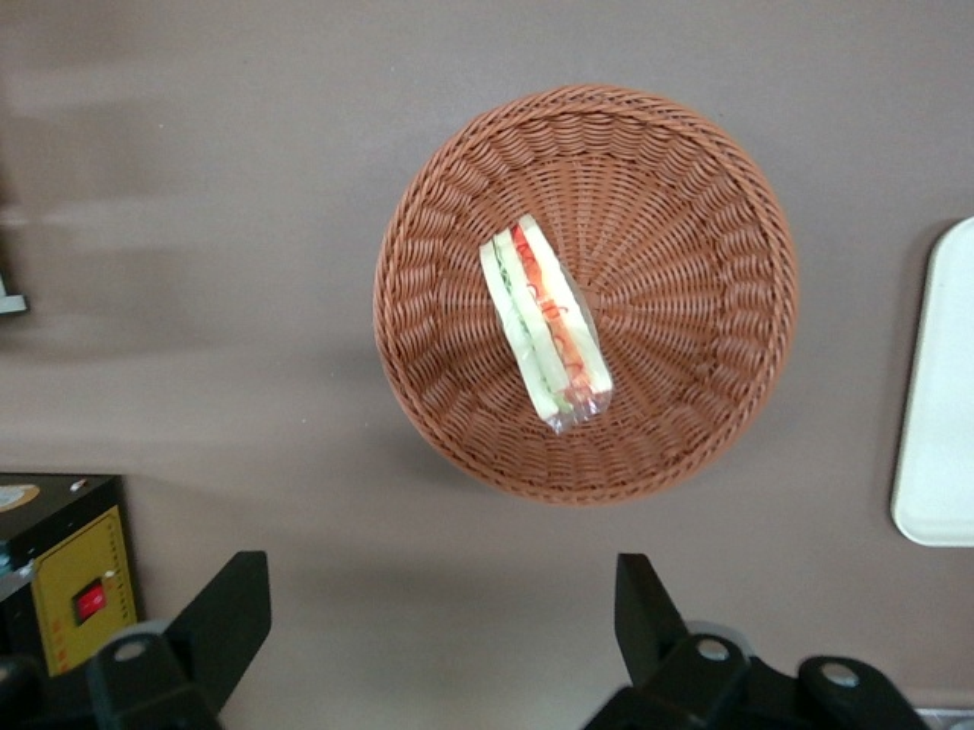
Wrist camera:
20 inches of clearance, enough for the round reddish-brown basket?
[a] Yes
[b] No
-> a
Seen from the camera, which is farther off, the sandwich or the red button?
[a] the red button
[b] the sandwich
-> a
